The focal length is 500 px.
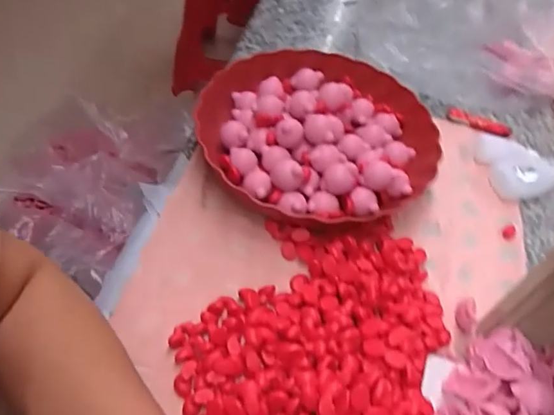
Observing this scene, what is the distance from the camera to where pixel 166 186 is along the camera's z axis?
49.9 centimetres

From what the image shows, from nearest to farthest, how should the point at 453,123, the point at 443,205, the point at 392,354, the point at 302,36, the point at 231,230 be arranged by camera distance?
the point at 392,354, the point at 231,230, the point at 443,205, the point at 453,123, the point at 302,36

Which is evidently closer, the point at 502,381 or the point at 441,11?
the point at 502,381

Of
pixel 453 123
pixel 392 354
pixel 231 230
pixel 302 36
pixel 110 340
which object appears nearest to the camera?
pixel 110 340

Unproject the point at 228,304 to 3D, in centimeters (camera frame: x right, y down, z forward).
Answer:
(-4.0, 8.0, 40.9)

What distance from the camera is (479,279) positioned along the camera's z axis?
48.5 centimetres

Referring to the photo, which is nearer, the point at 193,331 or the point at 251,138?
the point at 193,331

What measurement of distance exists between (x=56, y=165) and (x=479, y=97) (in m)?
0.91

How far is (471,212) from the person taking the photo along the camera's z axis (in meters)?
0.53

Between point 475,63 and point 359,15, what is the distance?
20.5cm

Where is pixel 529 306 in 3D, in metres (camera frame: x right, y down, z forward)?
(0.186, 0.073, 0.372)

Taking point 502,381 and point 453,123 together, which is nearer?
point 502,381

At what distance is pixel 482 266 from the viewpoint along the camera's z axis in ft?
1.61

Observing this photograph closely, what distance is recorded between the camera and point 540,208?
0.54 metres

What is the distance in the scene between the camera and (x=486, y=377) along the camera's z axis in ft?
1.23

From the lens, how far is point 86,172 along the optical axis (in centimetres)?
111.3

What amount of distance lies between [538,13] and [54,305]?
61.1 centimetres

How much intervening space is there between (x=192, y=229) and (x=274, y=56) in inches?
8.98

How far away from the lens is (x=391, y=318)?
40.8 centimetres

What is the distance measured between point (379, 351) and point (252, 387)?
98 mm

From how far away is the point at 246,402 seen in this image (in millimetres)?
347

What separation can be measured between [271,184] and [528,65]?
40.7cm

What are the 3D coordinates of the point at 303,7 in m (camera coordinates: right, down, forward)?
(0.039, -0.297, 0.738)
